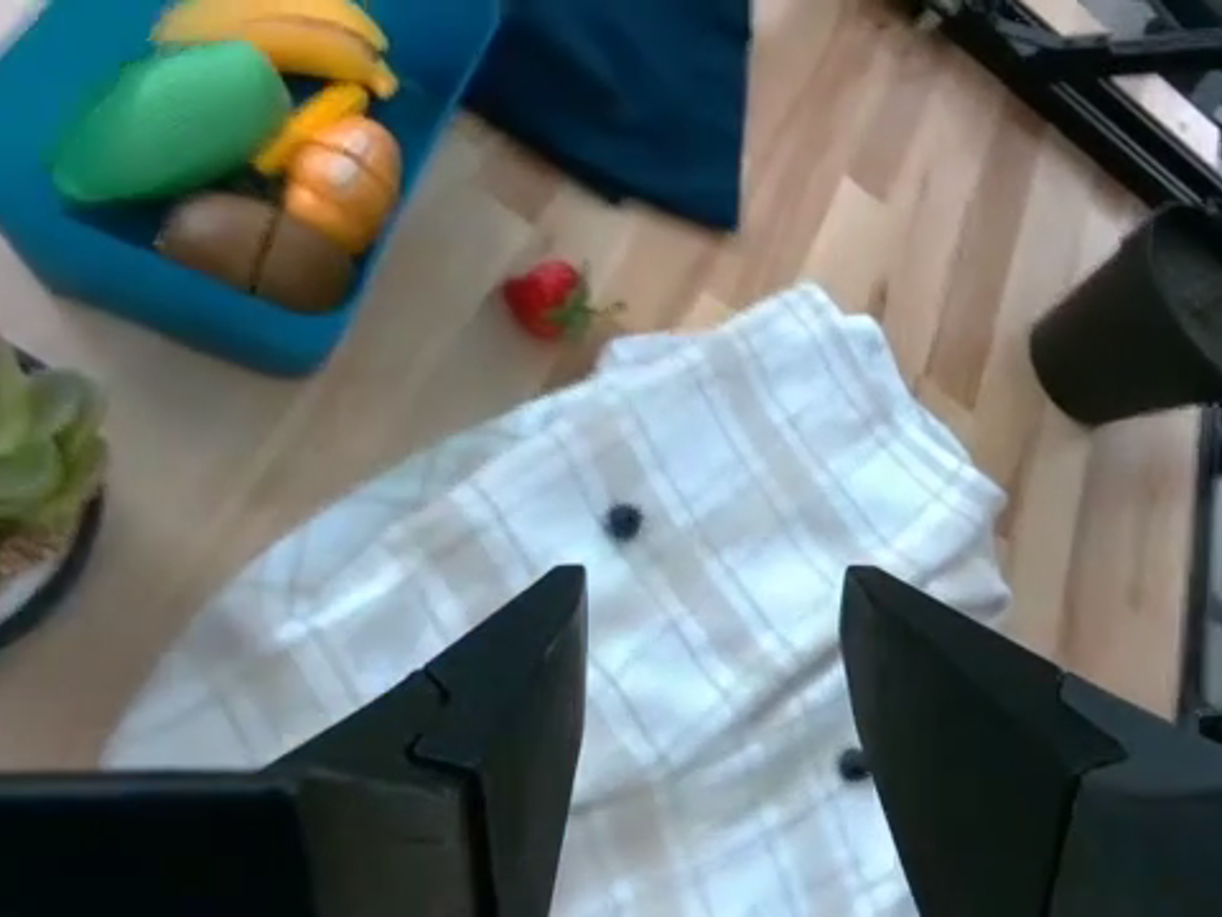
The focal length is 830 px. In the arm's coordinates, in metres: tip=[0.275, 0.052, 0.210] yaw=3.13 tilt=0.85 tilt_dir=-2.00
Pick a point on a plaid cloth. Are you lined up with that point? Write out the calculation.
Plaid cloth: at (747, 429)
Where the gripper would land if lowered straight down: (425, 742)
Gap right in the image ≈ 0.128 m
Gap up in the image ≈ 0.142 m
Image right, in the arm's axes = (cos(yaw), sin(yaw)) = (cos(3.13), sin(3.13)) = (-1.000, 0.012)
Image up, in the arm's axes = (-sin(yaw), cos(yaw)) = (-0.012, -1.000)
Move = gap right × image right + gap up × image up = 0.128 × (-1.000, 0.012) + 0.142 × (-0.012, -1.000) = (-0.130, -0.140) m
Goal = tip + move = (0.275, 0.052) + (-0.130, -0.140) = (0.145, -0.088) m
Length of the move = √((-0.130)² + (-0.140)²) = 0.191 m
Lined up (within 0.02 m)? 0.191 ≥ 0.02, so no
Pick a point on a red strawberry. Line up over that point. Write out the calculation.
Red strawberry: at (551, 296)
Where the gripper would land if lowered straight down: (425, 742)
Gap right in the image ≈ 0.028 m
Gap up in the image ≈ 0.182 m
Image right, in the arm's axes = (cos(yaw), sin(yaw)) = (cos(3.13), sin(3.13)) = (-1.000, 0.012)
Image up, in the arm's axes = (-sin(yaw), cos(yaw)) = (-0.012, -1.000)
Move = gap right × image right + gap up × image up = 0.028 × (-1.000, 0.012) + 0.182 × (-0.012, -1.000) = (-0.030, -0.182) m
Goal = tip + move = (0.275, 0.052) + (-0.030, -0.182) = (0.245, -0.130) m
Length of the move = √((-0.030)² + (-0.182)²) = 0.184 m
Lined up to begin with (within 0.02 m)? 0.184 ≥ 0.02, so no
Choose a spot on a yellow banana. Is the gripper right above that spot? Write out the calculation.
Yellow banana: at (334, 103)
Where the gripper would land if lowered straight down: (425, 742)
Gap right in the image ≈ -0.072 m
Gap up in the image ≈ 0.260 m
Image right, in the arm's axes = (cos(yaw), sin(yaw)) = (cos(3.13), sin(3.13)) = (-1.000, 0.012)
Image up, in the arm's axes = (-sin(yaw), cos(yaw)) = (-0.012, -1.000)
Move = gap right × image right + gap up × image up = -0.072 × (-1.000, 0.012) + 0.260 × (-0.012, -1.000) = (0.069, -0.261) m
Goal = tip + move = (0.275, 0.052) + (0.069, -0.261) = (0.344, -0.209) m
Length of the move = √(0.069² + (-0.261)²) = 0.270 m
Lined up (within 0.02 m)? 0.270 ≥ 0.02, so no
